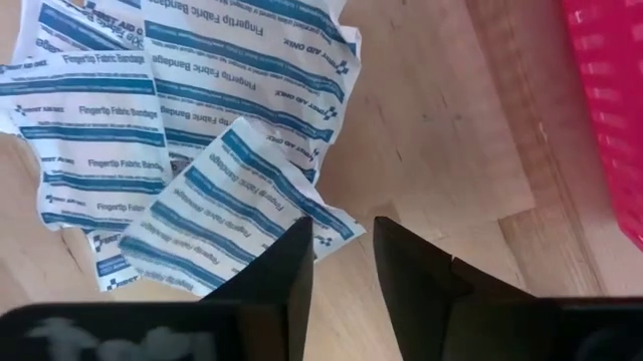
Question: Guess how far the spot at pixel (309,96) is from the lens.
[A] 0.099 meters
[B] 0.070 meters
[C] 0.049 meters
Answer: [A]

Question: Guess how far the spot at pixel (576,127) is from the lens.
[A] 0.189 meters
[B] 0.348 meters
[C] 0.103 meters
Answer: [C]

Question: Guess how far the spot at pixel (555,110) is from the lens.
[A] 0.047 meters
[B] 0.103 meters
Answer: [B]

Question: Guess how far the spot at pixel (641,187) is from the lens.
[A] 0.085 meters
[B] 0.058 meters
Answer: [A]

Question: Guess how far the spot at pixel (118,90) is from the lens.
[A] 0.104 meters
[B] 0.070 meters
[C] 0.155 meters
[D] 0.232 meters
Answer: [A]

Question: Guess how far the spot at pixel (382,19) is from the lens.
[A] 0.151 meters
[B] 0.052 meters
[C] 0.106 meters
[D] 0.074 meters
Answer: [C]

